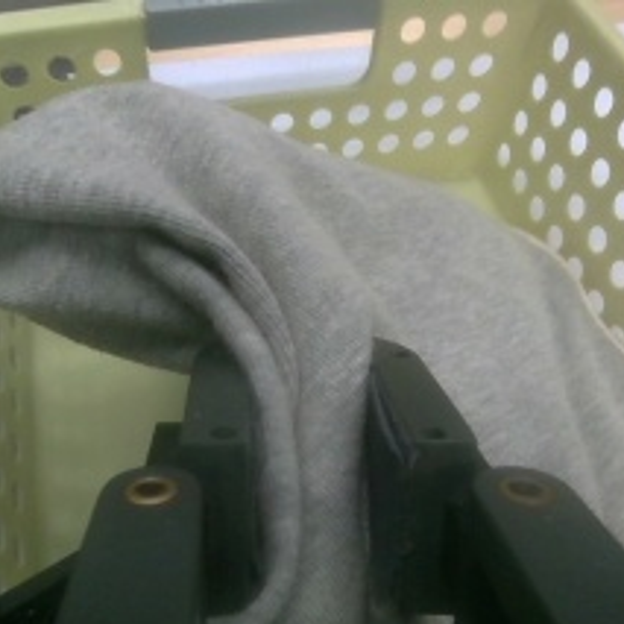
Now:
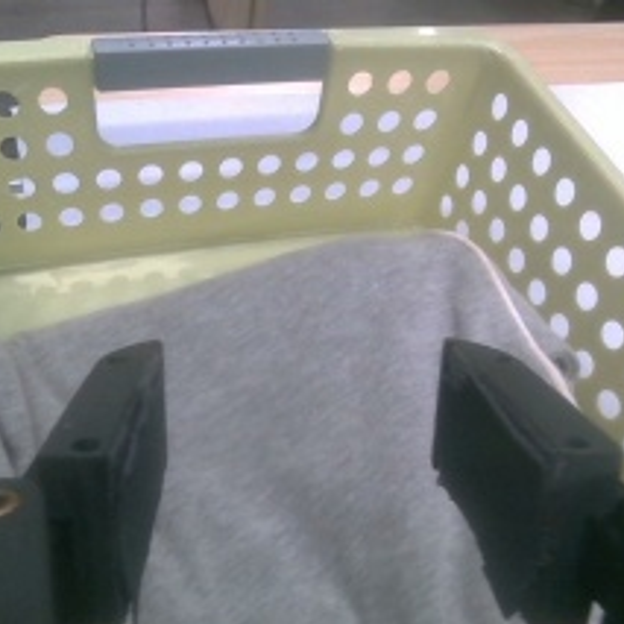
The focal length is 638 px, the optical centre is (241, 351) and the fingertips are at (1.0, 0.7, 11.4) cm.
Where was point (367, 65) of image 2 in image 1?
[420, 10]
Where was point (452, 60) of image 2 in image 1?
[509, 0]
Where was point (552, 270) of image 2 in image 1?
[613, 216]
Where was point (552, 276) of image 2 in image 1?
[613, 222]
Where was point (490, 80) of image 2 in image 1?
[550, 19]
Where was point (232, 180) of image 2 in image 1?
[284, 136]
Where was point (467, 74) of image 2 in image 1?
[525, 14]
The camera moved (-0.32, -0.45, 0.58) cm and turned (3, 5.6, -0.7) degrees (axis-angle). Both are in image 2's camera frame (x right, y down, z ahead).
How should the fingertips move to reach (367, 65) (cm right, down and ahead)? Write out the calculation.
Match in image 1: (420, 10)
Lens distortion: small
Without the rotation = (420, 10) rotated by (-3, -5.6, 0.7) degrees = (354, 60)
Parallax in x = 354 − 367 = -13 px
Pixels from centre = 354 − 241 = 113 px
Depth = (focal length × move right − pixels from centre × move ahead) ÷ parallax = (638 × (-0.32) − 113 × 0.58) ÷ (-13) = (-204.16 − 65.54) ÷ (-13) = -269.7 ÷ (-13) = 20.7 cm
Right of the camera = (x − centre x) × depth ÷ focal length = (367 − 241) × 20.7 ÷ 638 = 4.1 cm
Down from the camera = (y − centre y) × depth ÷ focal length = (65 − 351) × 20.7 ÷ 638 = -9.3 cm
From the fingertips = (right, down, depth) − fingertips = (4.1, -9.3, 20.7) − (1.0, 0.7, 11.4) = (3.1, -10.0, 9.3) cm
Between the fingers? no
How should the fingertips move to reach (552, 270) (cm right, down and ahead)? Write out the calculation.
Match in image 1: (613, 216)
Lens distortion: small, but the shift is too small to rely on once the turn is undone
Depth by eye ≈ 20.7 cm
Right of the camera = (x − centre x) × depth ÷ focal length = (552 − 241) × 20.7 ÷ 638 = 10.1 cm
Down from the camera = (y − centre y) × depth ÷ focal length = (270 − 351) × 20.7 ÷ 638 = -2.6 cm
From the fingertips = (right, down, depth) − fingertips = (10.1, -2.6, 20.7) − (1.0, 0.7, 11.4) = (9.1, -3.3, 9.3) cm
Between the fingers? no
